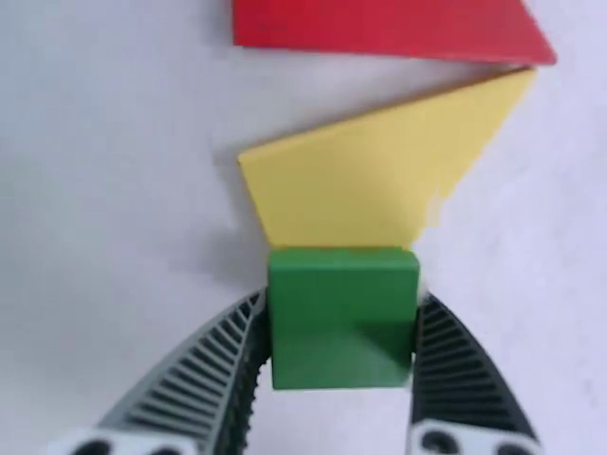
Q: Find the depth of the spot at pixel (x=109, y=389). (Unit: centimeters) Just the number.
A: 14.0
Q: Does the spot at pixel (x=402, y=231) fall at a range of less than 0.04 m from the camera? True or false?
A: false
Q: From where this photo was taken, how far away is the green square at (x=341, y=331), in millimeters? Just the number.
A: 105
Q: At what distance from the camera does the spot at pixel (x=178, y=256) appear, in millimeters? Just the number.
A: 118
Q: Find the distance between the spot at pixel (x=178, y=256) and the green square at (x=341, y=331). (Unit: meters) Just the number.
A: 0.049
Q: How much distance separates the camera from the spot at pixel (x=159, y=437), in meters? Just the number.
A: 0.076
